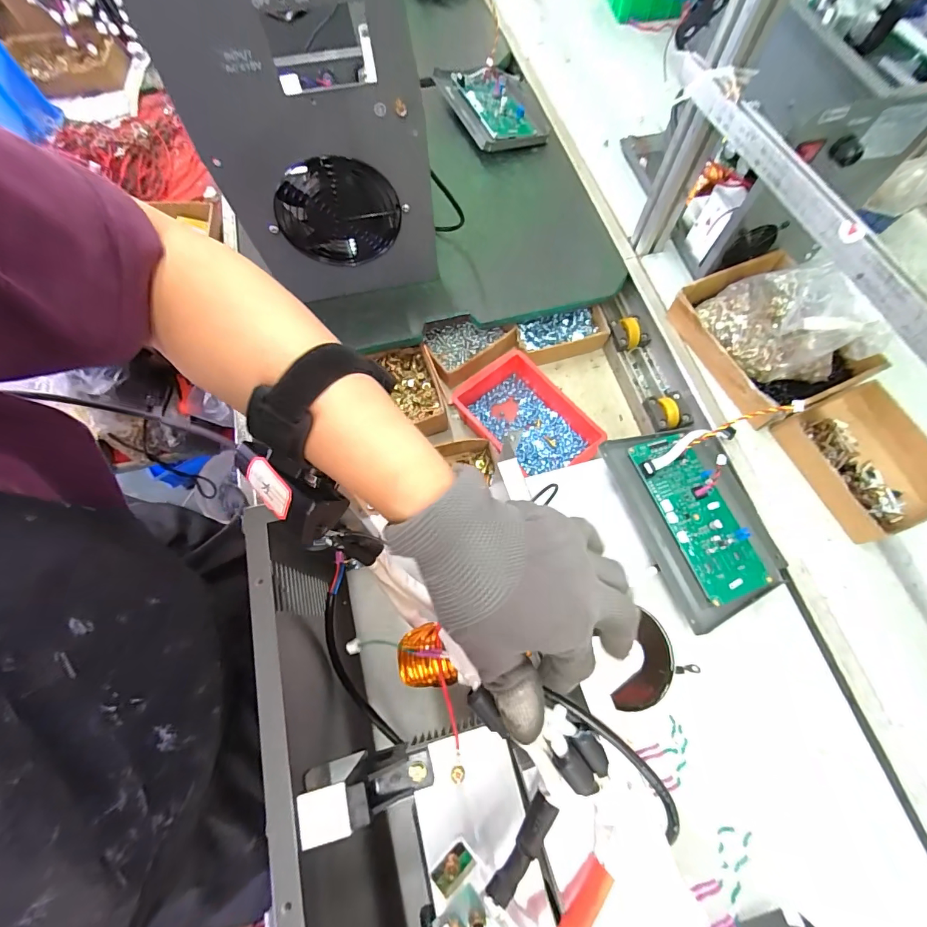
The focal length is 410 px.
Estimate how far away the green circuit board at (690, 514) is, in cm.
48.5
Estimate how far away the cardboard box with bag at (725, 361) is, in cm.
52.9
